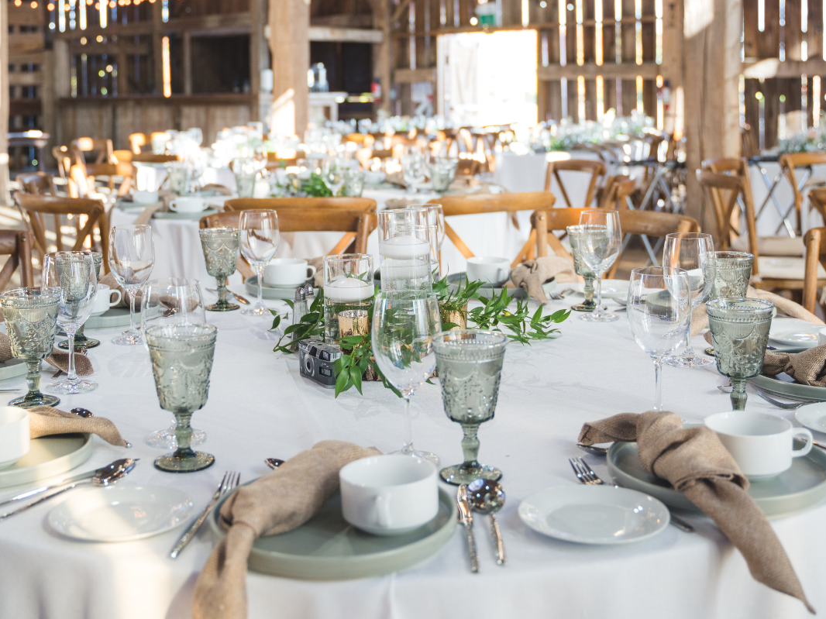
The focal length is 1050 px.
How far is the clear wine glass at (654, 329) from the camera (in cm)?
145.5
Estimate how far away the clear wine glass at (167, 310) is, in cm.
161.5
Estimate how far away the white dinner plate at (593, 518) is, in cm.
111.8
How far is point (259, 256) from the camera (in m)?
2.309
